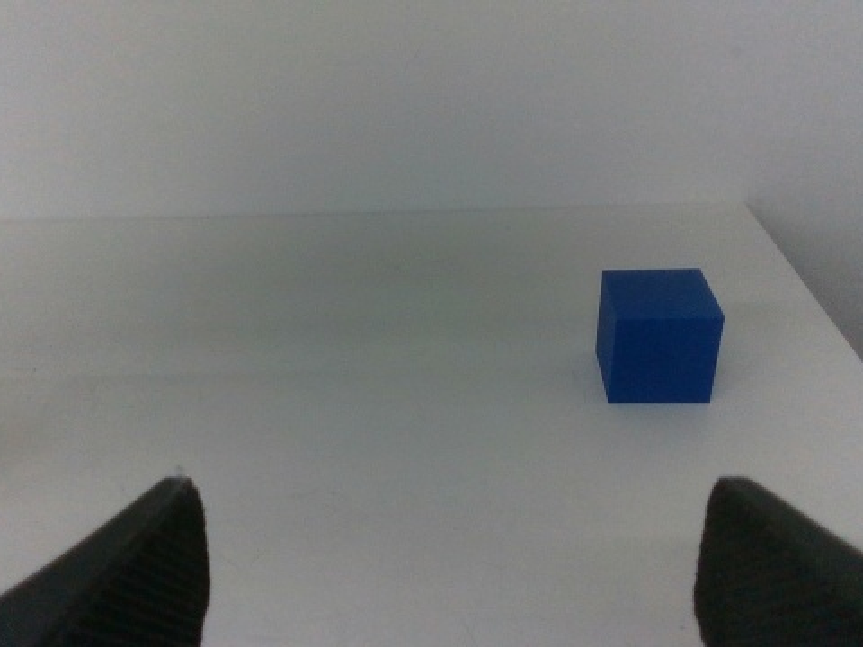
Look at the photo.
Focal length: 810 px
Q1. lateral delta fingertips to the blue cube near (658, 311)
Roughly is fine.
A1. 0.11 m right.

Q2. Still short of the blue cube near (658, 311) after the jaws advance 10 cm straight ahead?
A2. Yes.

